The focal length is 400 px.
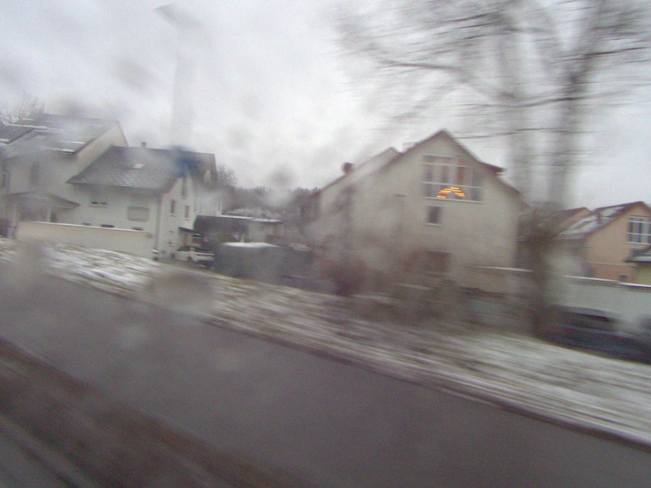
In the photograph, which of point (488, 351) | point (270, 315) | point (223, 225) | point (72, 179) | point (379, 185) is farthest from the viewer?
point (223, 225)

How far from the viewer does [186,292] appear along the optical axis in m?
8.91

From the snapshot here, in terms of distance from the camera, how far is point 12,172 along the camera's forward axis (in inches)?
1240

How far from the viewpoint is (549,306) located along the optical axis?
8.51m

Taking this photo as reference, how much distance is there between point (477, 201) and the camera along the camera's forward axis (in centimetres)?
2677

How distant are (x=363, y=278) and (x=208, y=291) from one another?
3.45 m

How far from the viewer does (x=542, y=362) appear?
5.79m

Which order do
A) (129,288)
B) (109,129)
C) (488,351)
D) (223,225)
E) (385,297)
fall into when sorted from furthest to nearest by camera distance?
(223,225), (109,129), (129,288), (385,297), (488,351)

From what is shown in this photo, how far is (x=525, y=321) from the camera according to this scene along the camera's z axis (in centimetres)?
870

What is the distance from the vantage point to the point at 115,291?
793cm

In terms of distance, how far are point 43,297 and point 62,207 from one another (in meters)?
31.1

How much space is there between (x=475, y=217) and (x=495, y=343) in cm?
2143

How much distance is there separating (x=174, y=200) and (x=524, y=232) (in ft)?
24.7

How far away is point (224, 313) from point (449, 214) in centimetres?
2169

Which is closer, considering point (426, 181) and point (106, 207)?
point (426, 181)

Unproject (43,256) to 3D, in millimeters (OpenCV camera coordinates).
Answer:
(-8804, 383, 12471)

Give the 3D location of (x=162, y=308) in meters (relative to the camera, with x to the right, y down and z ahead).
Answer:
(-2.82, 1.07, 6.90)

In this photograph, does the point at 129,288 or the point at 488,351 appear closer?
the point at 488,351

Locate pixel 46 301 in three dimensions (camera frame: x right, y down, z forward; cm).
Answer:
(-460, 92, 657)

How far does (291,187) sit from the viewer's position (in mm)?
11615

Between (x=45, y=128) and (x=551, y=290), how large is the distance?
41.9 m

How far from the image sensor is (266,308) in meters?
7.71
